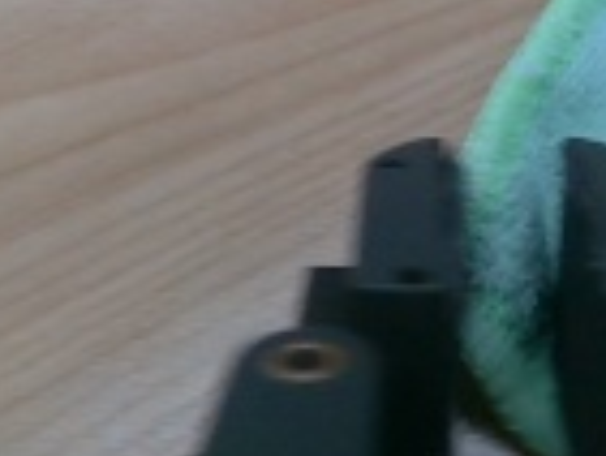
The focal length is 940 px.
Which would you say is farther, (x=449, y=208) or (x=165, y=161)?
(x=165, y=161)

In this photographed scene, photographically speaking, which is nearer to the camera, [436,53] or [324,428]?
[324,428]

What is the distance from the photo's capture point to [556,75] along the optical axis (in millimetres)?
111

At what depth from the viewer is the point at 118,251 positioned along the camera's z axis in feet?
0.392

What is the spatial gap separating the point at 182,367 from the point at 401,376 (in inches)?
1.58

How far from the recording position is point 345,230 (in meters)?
0.118

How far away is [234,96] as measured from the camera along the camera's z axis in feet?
0.424

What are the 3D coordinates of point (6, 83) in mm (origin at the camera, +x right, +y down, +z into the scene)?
(-39, -20, 134)

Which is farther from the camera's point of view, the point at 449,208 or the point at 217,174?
the point at 217,174

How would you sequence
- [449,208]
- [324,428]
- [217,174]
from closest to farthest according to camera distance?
[324,428] < [449,208] < [217,174]

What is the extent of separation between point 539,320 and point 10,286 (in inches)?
2.52

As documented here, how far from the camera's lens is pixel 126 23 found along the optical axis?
0.450 feet

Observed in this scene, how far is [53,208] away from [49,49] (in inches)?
1.02

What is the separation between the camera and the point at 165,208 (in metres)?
0.122

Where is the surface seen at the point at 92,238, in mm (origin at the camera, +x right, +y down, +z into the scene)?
(-25, 1, 121)

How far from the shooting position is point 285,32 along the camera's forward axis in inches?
5.28

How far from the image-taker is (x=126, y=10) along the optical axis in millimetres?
138

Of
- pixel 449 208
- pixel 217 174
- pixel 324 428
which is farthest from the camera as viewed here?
pixel 217 174

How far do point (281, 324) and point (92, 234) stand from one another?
0.027 metres

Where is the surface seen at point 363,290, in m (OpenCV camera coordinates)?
(0.005, 0.005, 0.077)

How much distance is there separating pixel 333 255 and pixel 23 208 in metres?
0.040

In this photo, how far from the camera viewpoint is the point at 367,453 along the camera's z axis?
6.4cm

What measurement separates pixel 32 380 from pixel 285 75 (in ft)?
0.168
